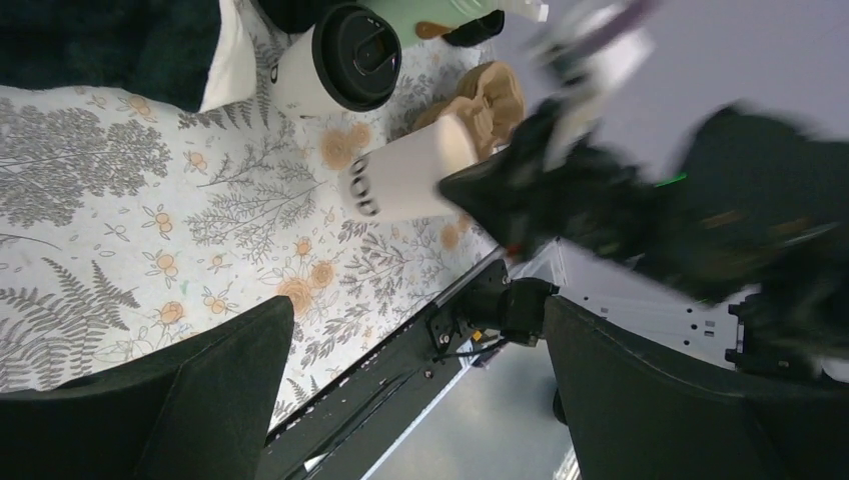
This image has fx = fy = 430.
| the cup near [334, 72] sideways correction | left: 7.3 cm |
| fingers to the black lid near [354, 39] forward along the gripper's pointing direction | 27.6 cm |
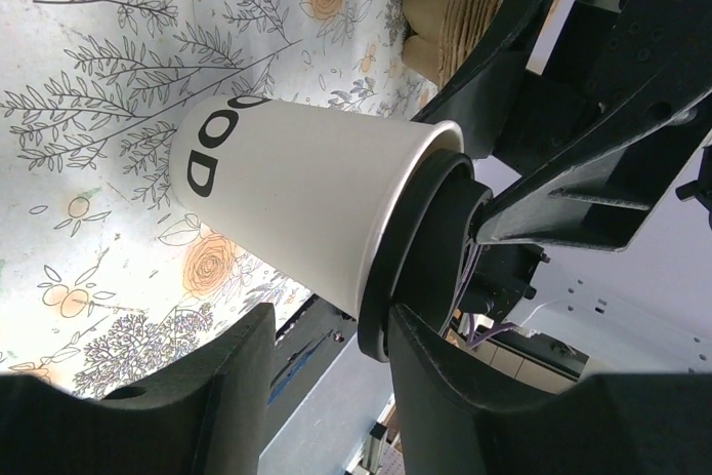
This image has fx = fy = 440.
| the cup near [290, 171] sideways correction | left: 1.6 cm |
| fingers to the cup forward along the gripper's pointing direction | 4.3 cm |
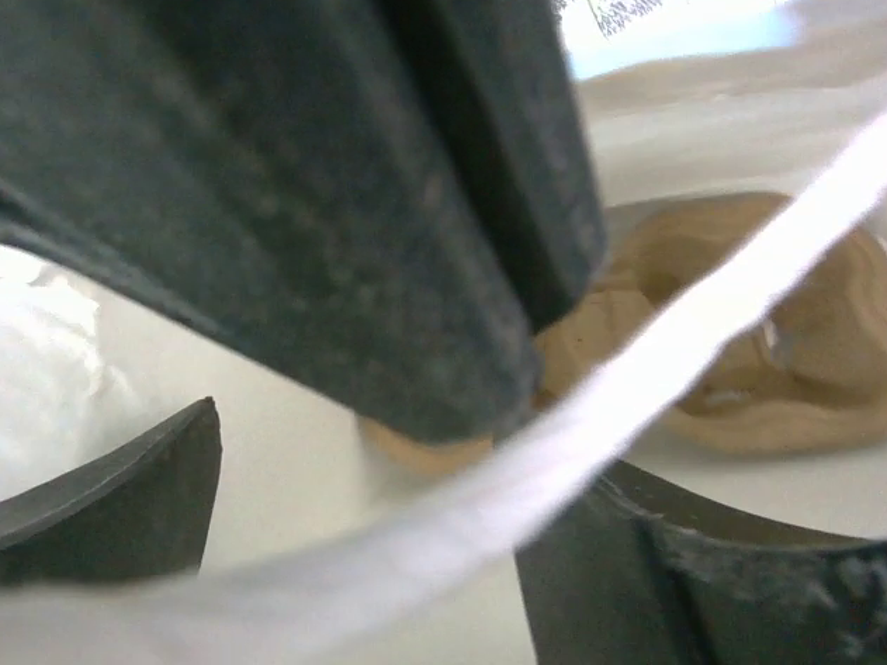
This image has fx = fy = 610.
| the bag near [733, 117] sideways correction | right: 17.9 cm |
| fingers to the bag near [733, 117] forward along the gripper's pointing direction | 18.2 cm |
